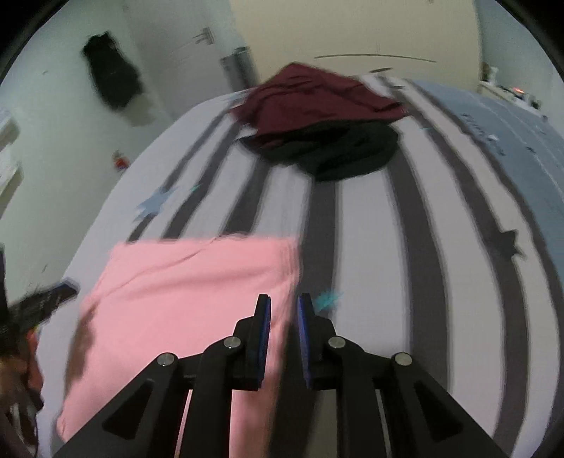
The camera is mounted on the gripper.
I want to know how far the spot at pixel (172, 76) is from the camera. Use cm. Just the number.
145.1
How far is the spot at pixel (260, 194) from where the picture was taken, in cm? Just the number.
27.0
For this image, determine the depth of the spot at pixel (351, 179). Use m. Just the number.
0.247
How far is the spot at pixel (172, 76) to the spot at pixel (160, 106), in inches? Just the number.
15.1
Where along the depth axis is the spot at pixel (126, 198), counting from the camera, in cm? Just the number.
40.2
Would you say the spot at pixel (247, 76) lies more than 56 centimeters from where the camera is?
yes
